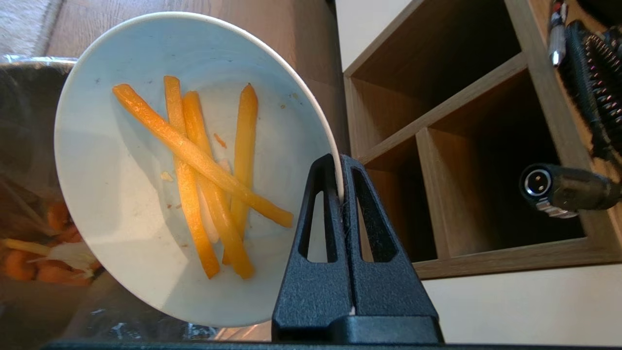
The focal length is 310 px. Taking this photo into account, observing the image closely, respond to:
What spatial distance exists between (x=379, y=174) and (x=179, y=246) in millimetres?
398

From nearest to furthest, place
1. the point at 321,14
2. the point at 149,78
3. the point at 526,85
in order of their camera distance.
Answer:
the point at 149,78, the point at 526,85, the point at 321,14

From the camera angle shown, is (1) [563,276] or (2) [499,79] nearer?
(1) [563,276]

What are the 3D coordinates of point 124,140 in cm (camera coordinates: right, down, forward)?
(-9.0, -1.7, 14.9)

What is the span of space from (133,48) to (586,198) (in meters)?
0.281

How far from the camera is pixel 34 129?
206 mm

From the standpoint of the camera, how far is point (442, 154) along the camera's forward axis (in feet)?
1.330

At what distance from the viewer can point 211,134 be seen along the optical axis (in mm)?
158

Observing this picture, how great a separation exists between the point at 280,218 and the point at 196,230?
0.135 ft

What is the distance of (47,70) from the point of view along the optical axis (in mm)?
180

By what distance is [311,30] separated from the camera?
2.725 feet

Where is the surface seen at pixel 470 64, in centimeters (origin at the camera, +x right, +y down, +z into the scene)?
(27.9, -19.9, 55.6)

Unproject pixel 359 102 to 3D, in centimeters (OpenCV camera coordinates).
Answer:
(8.9, -14.1, 59.7)

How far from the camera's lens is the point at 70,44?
505mm

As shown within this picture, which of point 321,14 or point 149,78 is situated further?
point 321,14

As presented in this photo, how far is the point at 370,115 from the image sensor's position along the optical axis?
23.51 inches

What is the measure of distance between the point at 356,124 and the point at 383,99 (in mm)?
88

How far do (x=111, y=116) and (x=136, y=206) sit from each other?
0.045 meters

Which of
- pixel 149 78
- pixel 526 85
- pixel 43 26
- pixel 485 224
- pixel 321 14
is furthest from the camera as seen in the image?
pixel 321 14

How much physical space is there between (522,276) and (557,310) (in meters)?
0.034

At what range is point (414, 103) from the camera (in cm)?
65.5

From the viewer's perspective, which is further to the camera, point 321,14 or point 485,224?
point 321,14

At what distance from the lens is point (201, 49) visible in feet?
0.418
